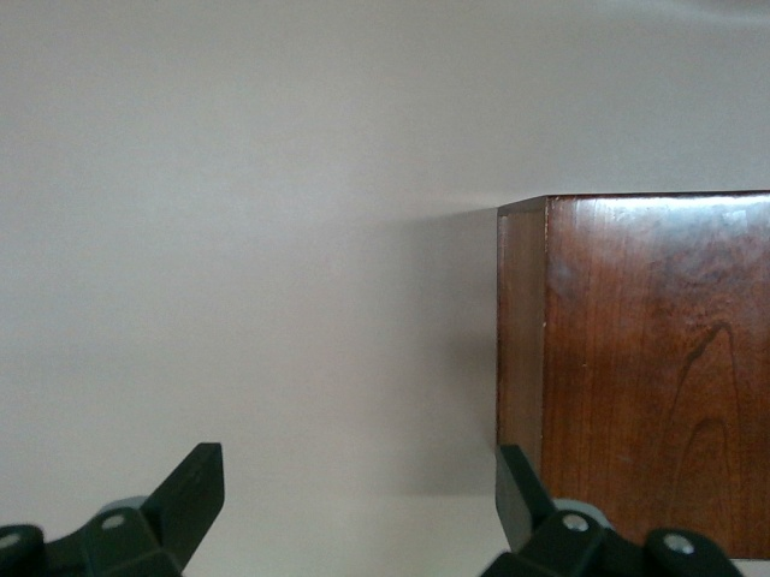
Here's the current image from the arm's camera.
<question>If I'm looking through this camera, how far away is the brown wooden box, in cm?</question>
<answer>41 centimeters</answer>
